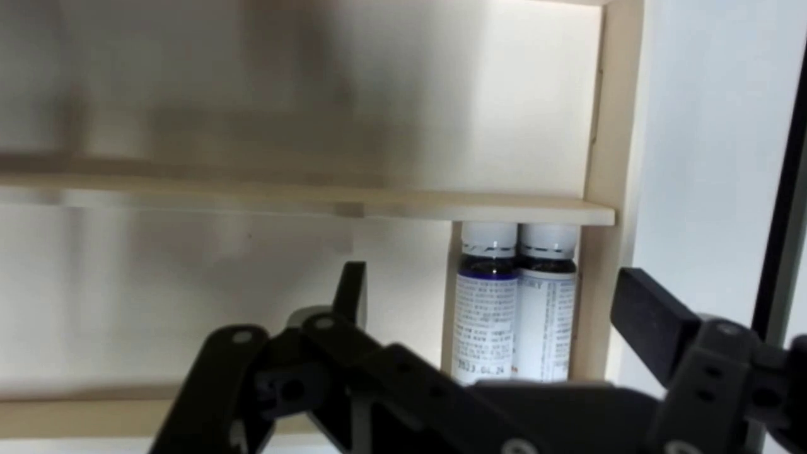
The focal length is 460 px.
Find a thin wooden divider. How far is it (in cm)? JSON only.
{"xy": [284, 201], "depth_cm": 16.2}
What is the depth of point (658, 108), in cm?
20.0
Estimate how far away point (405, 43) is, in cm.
18.0
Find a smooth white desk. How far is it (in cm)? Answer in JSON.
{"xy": [706, 158], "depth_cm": 20.5}
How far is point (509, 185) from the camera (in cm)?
19.1
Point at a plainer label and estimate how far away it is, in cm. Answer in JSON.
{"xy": [546, 325], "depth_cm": 17.6}
